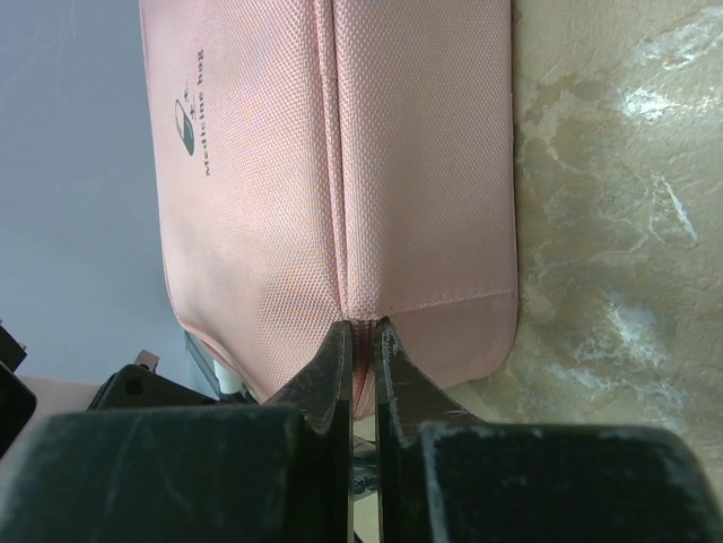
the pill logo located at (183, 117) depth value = 22.2 cm
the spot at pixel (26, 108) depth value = 51.8 cm
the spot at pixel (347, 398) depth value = 8.5 cm
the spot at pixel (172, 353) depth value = 71.0 cm
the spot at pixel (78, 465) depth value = 3.1 cm
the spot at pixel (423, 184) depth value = 15.4 cm
